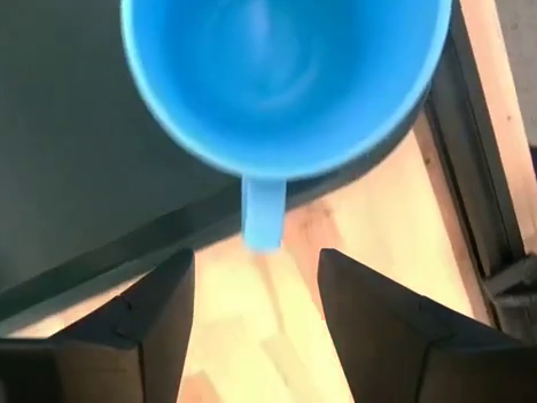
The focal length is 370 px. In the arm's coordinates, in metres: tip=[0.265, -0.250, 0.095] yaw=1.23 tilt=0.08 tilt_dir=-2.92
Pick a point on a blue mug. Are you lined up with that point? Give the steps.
Blue mug: at (282, 74)
Going straight down, the gripper lands at: (249, 181)
Error right in the image: about 0.014 m
Error up in the image: about 0.055 m
Image right, in the arm's axes = (cos(yaw), sin(yaw)) = (cos(1.23), sin(1.23)) = (0.334, 0.942)
Image up, in the arm's axes = (-sin(yaw), cos(yaw)) = (-0.942, 0.334)
Move = error right * image right + error up * image up = 0.014 * (0.334, 0.942) + 0.055 * (-0.942, 0.334) = (-0.047, 0.032) m
Goal = tip + move = (0.265, -0.250) + (-0.047, 0.032) = (0.218, -0.218) m
Length of the move = sqrt((-0.047)^2 + 0.032^2) = 0.057 m
Lined up (within 0.02 m)? 0.057 >= 0.02, so no
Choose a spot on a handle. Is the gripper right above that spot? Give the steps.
Handle: at (262, 191)
Going straight down, the gripper lands at: (249, 181)
Error right in the image: about 0.002 m
Error up in the image: about 0.019 m (measured parallel to the ground, though from here the point appears below the landing spot)
Image right, in the arm's axes = (cos(yaw), sin(yaw)) = (cos(1.23), sin(1.23)) = (0.334, 0.942)
Image up, in the arm's axes = (-sin(yaw), cos(yaw)) = (-0.942, 0.334)
Move = error right * image right + error up * image up = 0.002 * (0.334, 0.942) + 0.019 * (-0.942, 0.334) = (-0.017, 0.008) m
Goal = tip + move = (0.265, -0.250) + (-0.017, 0.008) = (0.248, -0.242) m
Length of the move = sqrt((-0.017)^2 + 0.008^2) = 0.019 m
Lined up (within 0.02 m)? 0.019 < 0.02, so yes
